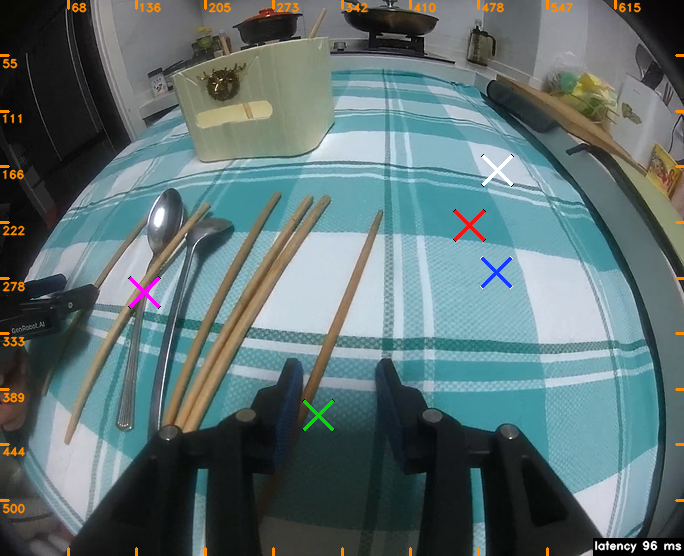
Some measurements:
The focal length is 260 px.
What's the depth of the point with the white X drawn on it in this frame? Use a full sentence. Seen from the camera, the point with the white X drawn on it lies at a depth of 21.8 cm.
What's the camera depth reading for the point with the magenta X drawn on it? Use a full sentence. From the lens, the point with the magenta X drawn on it is about 15.6 cm away.
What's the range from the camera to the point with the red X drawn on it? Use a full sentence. Seen from the camera, the point with the red X drawn on it lies at a depth of 17.4 cm.
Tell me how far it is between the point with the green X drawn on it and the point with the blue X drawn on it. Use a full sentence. In the real scene, the point with the green X drawn on it and the point with the blue X drawn on it are separated by 14.0 cm, point to point.
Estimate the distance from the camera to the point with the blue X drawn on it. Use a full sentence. The point with the blue X drawn on it has a depth from the camera of 15.1 cm.
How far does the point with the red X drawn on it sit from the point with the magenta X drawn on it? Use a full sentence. The direct distance between the point with the magenta X drawn on it and the point with the red X drawn on it works out to 24.8 cm.
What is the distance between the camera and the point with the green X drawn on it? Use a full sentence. The estimated depth of the point with the green X drawn on it from the camera is 11.5 cm.
